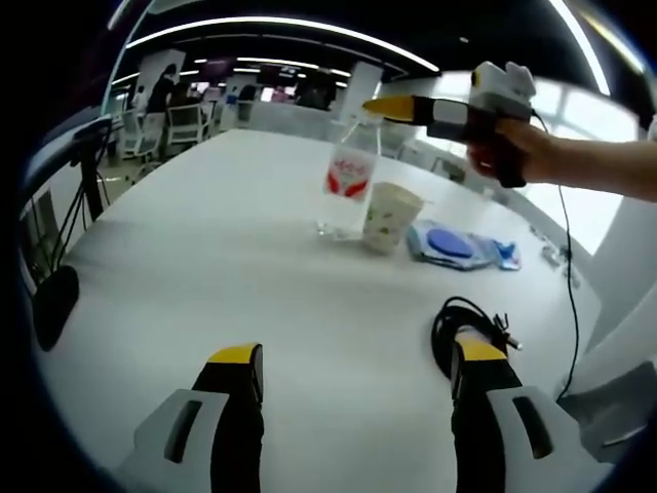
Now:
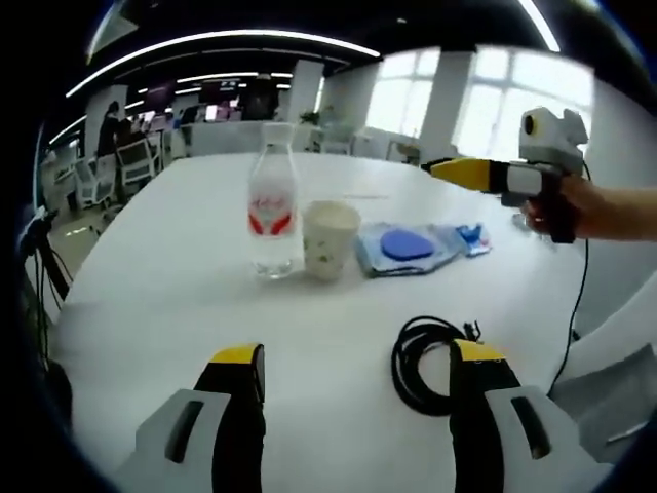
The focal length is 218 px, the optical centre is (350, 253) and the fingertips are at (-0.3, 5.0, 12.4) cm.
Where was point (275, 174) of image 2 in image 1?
[362, 144]
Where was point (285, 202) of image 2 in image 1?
[365, 171]
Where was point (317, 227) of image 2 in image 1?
[389, 200]
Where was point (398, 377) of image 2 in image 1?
[437, 345]
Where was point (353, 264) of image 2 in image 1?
[403, 246]
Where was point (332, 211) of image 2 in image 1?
[402, 191]
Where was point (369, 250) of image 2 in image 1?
[419, 237]
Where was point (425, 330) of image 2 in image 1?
[462, 312]
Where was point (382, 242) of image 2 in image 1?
[429, 236]
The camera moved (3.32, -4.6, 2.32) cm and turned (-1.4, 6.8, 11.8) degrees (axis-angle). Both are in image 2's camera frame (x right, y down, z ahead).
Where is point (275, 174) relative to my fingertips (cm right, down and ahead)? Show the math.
In image 1: (362, 144)
Lens distortion: too large to triangulate
Depth ≈ 18.9 cm
Right of the camera ≈ -7.1 cm
Down from the camera ≈ -7.5 cm
Offset = (right, down, depth) - fingertips = (-7.1, -7.5, 18.9) - (-0.3, 5.0, 12.4) = (-6.8, -12.5, 6.5) cm
Between the fingers? no
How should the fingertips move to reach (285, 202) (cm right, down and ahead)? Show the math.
In image 1: (365, 171)
Lens distortion: too large to triangulate
Depth ≈ 20.5 cm
Right of the camera ≈ -6.4 cm
Down from the camera ≈ -5.0 cm
Offset = (right, down, depth) - fingertips = (-6.4, -5.0, 20.5) - (-0.3, 5.0, 12.4) = (-6.1, -10.0, 8.1) cm
Between the fingers? no
